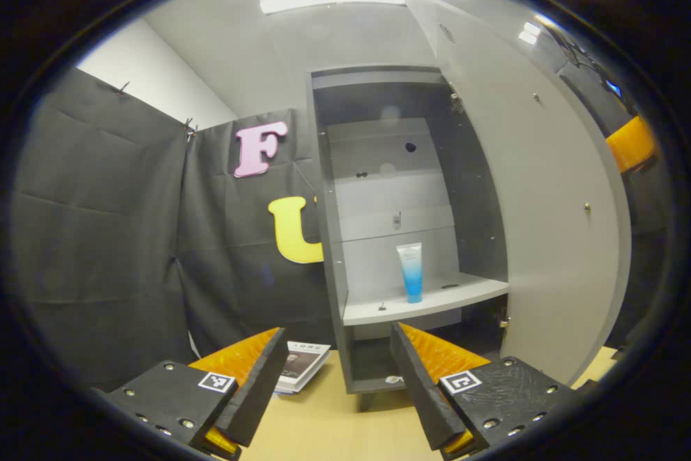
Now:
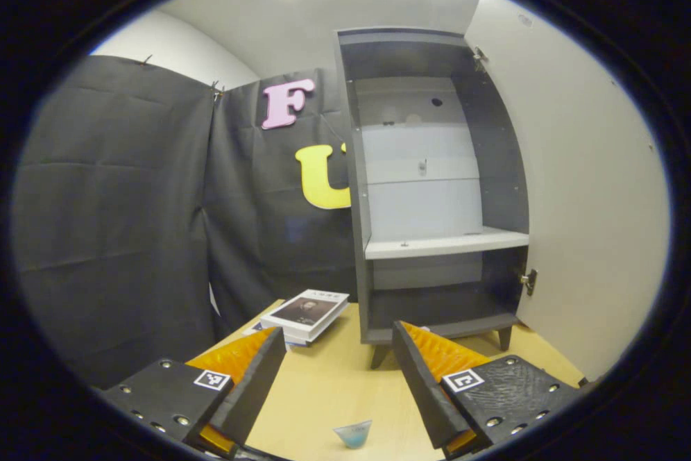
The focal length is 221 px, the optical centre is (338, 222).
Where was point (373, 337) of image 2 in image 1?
[359, 388]
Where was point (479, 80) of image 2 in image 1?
[455, 122]
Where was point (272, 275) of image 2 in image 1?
[251, 326]
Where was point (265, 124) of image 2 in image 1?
[237, 172]
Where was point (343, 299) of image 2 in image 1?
[325, 350]
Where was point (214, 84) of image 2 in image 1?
[187, 122]
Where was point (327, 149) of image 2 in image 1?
[300, 201]
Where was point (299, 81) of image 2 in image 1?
[272, 124]
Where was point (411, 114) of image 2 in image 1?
[384, 163]
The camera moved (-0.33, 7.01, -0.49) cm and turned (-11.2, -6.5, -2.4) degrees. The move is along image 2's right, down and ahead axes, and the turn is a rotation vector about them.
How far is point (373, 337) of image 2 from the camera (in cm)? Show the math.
Match in image 1: (359, 388)
Lens distortion: too large to triangulate
Estimated depth ≈ 41.2 cm
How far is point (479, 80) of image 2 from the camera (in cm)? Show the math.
Match in image 1: (455, 122)
Lens distortion: too large to triangulate
Estimated depth ≈ 41.9 cm
